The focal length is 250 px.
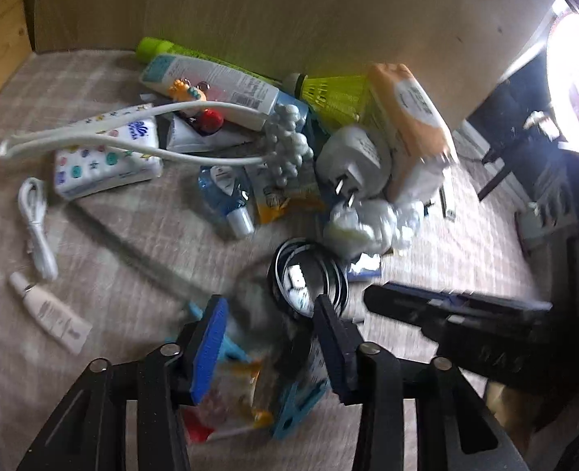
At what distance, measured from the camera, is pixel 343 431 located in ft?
0.515

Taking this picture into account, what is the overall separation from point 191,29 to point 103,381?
0.930 ft

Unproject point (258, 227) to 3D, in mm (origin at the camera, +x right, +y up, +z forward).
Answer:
(-22, 6, 177)

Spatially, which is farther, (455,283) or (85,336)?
(455,283)

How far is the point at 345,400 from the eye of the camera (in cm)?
6.7

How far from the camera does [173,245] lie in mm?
150

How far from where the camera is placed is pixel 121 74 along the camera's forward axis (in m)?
0.166

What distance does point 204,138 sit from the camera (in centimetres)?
17.3

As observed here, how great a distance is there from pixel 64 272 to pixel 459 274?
1.283 feet

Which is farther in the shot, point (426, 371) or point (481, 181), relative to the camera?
point (481, 181)

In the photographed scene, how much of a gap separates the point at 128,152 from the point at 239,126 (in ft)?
0.304

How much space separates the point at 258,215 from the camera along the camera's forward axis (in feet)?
0.584

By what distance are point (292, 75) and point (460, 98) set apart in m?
0.212

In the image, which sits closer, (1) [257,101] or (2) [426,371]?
(2) [426,371]

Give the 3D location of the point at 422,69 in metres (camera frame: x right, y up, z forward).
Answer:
(0.151, 0.181, 0.206)

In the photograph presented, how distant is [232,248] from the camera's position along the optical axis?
0.166 meters

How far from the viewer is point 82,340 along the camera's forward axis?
108 mm
